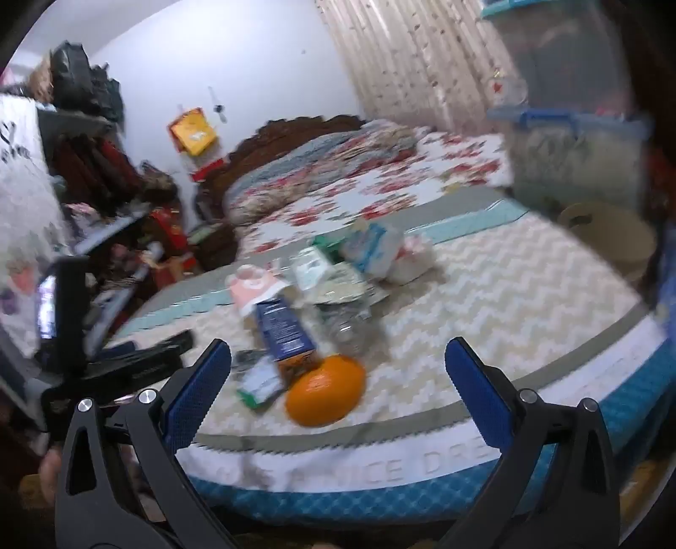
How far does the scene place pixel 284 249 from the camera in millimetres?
670

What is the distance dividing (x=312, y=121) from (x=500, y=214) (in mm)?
2261

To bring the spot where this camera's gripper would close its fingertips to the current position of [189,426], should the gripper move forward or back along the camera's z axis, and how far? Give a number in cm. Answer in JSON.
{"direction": "back", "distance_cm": 6.5}

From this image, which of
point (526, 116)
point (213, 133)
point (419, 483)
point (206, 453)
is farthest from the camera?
point (213, 133)

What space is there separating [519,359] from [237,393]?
308 millimetres

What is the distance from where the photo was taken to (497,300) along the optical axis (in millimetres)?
273

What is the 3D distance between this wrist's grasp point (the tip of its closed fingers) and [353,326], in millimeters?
126

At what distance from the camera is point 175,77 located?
1.620 m

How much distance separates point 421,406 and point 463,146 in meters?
1.658

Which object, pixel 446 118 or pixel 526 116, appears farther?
pixel 446 118

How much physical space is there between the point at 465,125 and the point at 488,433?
174.9cm

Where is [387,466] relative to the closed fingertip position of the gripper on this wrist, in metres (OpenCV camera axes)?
(0.037, 0.116, 0.030)

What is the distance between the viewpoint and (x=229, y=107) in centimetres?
194.3

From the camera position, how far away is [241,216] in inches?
57.02

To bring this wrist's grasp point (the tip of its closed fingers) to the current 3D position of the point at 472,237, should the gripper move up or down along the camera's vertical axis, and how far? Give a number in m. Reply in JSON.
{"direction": "up", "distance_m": 0.097}

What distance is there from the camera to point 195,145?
191.8 centimetres

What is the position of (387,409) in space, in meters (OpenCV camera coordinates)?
(0.043, 0.123, 0.207)

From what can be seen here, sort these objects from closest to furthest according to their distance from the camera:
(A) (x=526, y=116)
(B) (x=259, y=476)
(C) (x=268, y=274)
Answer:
(B) (x=259, y=476)
(C) (x=268, y=274)
(A) (x=526, y=116)

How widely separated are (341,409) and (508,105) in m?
0.754

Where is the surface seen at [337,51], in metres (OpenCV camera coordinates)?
(-0.006, -2.255, 1.967)

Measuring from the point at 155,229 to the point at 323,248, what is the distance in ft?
6.551

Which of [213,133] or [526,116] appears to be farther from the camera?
[213,133]

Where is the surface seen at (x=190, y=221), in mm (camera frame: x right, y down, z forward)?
(-1424, -486, 2195)

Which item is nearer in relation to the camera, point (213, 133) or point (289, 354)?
point (289, 354)

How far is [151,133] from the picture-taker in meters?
1.761

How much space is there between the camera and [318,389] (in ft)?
0.727

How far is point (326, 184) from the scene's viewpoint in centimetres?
154.9
